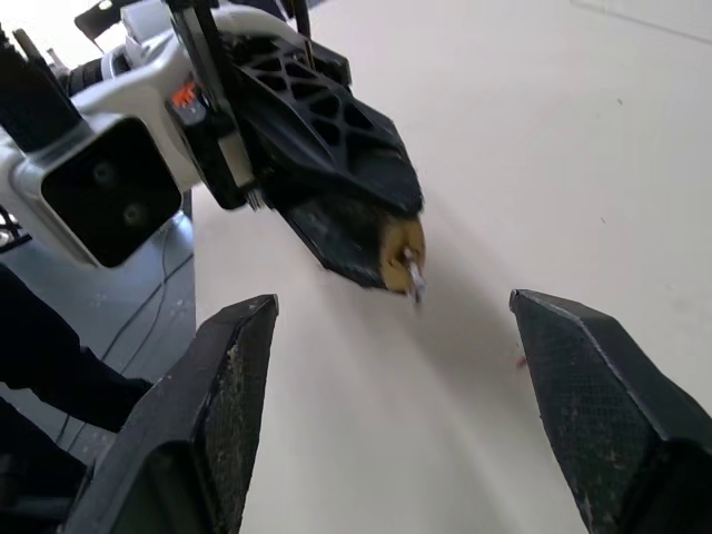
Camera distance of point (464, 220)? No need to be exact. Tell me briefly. The distance between the lens and point (464, 220) is 11 in.
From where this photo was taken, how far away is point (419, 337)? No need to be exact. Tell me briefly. Judging by eye, point (419, 337) is 9 in from the camera.
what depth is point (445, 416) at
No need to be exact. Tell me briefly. The depth of point (445, 416) is 8 in.
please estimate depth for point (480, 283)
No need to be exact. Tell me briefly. Point (480, 283) has a depth from the camera of 10 in.
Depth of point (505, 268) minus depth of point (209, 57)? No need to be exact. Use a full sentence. The camera's distance to point (505, 268) is greater than its distance to point (209, 57) by 5 in.
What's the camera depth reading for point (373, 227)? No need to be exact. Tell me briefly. Point (373, 227) sits 5 in from the camera.
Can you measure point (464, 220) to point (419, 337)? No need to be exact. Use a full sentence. Point (419, 337) lies at a distance from point (464, 220) of about 3 in.
